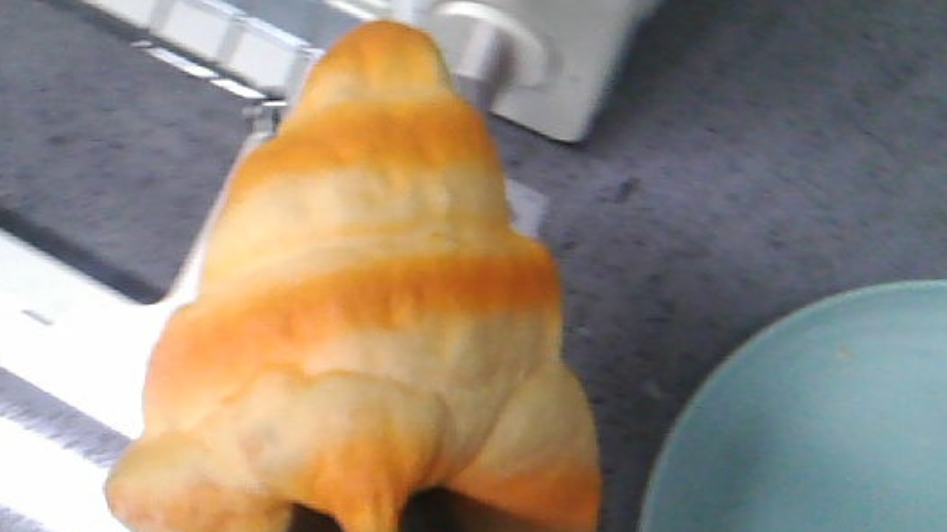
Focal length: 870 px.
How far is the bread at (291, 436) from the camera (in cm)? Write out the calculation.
Real size ~ 6.6 cm
Edge pixels: (125, 520), (560, 303)
Size in the image = sqrt((560 - 125)**2 + (520 - 303)**2) = 486 px
Distance = focal length * real size / size in the image = 870 * 6.6 / 486 = 11.8 cm
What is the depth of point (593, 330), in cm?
31.3
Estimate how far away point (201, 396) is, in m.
0.114
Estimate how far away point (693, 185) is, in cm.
32.0
